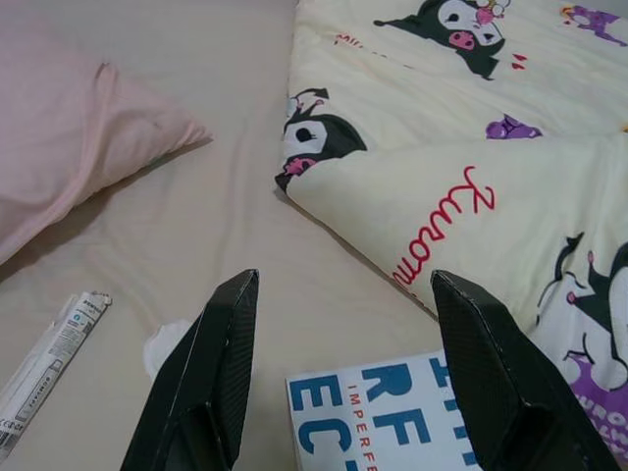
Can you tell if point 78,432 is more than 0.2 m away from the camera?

yes

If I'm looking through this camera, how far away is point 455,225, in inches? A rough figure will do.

15

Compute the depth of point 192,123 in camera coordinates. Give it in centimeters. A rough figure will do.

49

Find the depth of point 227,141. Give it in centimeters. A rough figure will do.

53

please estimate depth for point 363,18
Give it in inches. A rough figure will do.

26

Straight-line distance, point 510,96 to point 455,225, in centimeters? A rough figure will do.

32

